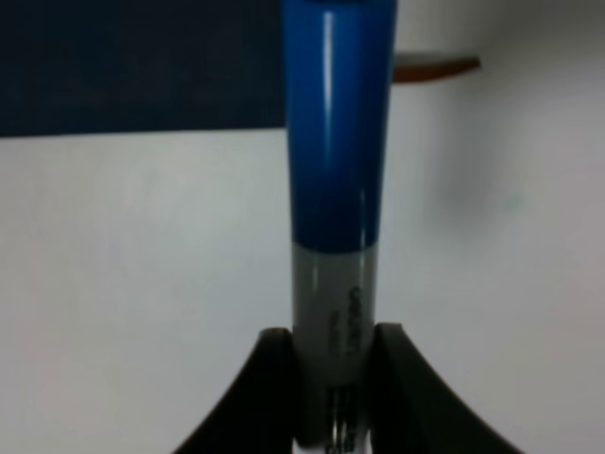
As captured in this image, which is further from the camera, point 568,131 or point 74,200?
point 74,200

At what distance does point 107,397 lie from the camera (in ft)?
1.017

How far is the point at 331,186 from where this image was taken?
0.084m

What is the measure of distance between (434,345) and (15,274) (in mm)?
205

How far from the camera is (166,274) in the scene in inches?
10.72

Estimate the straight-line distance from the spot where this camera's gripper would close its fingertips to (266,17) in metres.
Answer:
0.133

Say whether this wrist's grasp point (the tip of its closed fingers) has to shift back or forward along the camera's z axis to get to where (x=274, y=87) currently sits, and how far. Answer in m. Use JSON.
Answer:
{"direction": "forward", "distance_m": 0.092}

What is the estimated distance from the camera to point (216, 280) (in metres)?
0.271

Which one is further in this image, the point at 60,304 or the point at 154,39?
the point at 60,304

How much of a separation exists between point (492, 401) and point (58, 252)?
0.221 metres

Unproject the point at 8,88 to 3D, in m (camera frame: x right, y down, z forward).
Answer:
(-0.116, -0.055, 0.225)

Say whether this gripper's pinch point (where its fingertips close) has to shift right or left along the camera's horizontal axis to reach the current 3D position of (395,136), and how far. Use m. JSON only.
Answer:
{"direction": "right", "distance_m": 0.032}

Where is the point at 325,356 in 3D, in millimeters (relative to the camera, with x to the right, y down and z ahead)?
(3, 22, 103)

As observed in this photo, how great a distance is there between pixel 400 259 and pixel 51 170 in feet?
0.522

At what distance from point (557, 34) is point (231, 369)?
0.687 feet

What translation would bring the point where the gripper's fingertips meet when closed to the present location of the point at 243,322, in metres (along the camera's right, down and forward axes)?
(-0.035, 0.014, 0.156)

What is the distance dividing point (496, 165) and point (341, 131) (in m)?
0.171

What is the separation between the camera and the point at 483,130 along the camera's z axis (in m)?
0.229

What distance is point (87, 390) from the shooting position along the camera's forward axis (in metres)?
0.309

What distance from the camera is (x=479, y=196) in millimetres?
240

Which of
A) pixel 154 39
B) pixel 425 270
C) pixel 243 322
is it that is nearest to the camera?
pixel 154 39

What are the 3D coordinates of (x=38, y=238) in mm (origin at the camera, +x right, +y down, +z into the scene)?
(-126, 4, 271)

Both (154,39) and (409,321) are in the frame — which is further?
(409,321)

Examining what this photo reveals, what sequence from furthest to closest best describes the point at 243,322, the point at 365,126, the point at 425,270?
the point at 243,322 > the point at 425,270 > the point at 365,126

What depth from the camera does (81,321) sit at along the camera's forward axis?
0.289 meters

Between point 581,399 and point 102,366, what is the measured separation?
24.0 centimetres

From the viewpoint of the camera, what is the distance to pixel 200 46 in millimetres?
210
